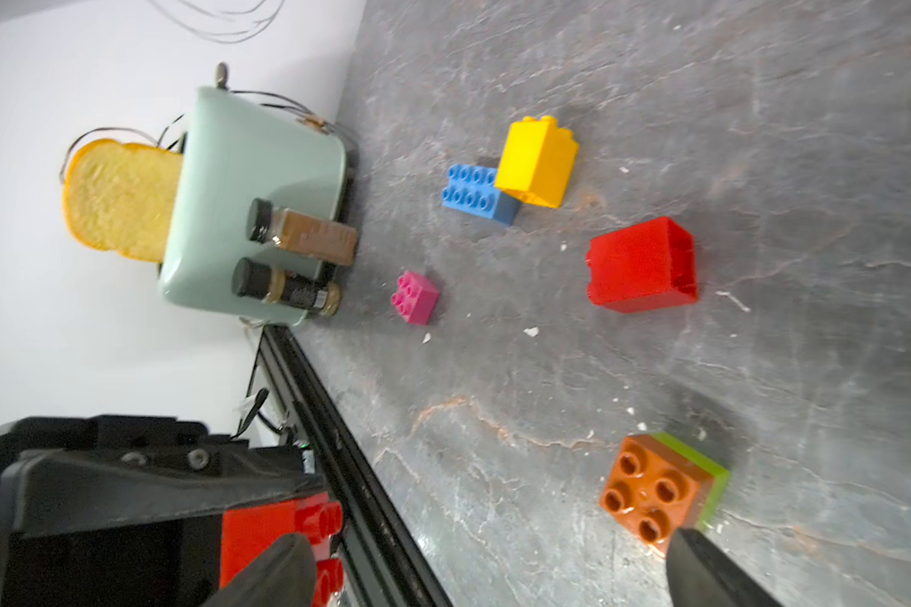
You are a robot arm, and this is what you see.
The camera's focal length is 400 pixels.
the long lime green brick lateral side relative to the gripper: right
forward reach from the gripper tips to the long lime green brick: 6.7 centimetres
